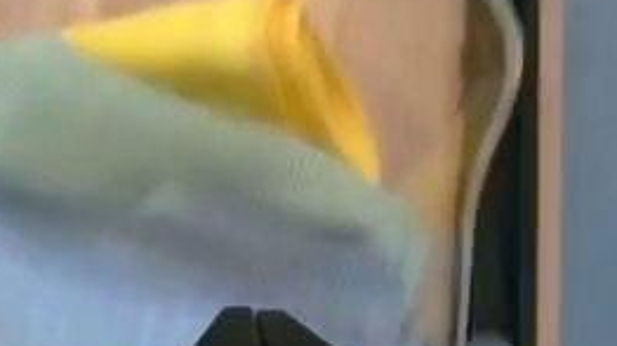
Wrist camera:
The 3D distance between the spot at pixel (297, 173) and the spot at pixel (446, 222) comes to twelve centimetres.
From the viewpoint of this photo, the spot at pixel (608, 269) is thirty centimetres away.
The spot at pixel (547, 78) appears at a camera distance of thirty-one centimetres.
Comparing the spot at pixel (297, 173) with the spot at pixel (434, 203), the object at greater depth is the spot at pixel (434, 203).
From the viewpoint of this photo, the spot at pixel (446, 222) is twenty-nine centimetres away.
